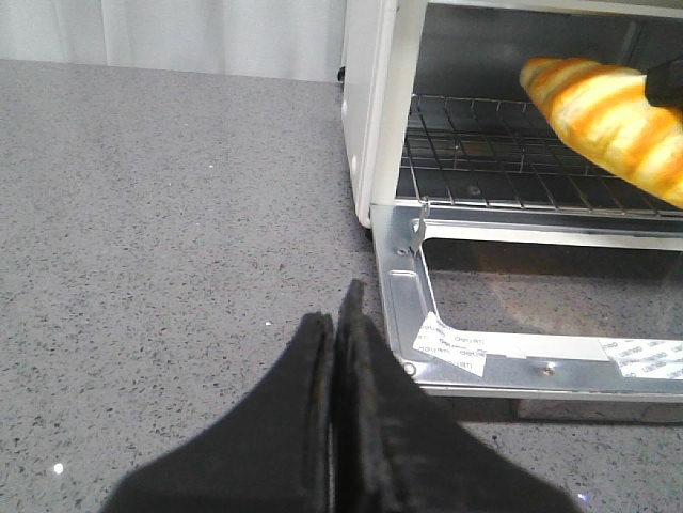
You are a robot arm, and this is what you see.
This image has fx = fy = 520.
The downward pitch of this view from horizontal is 37°.
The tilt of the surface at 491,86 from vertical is 6°.
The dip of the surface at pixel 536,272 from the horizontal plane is 1°.
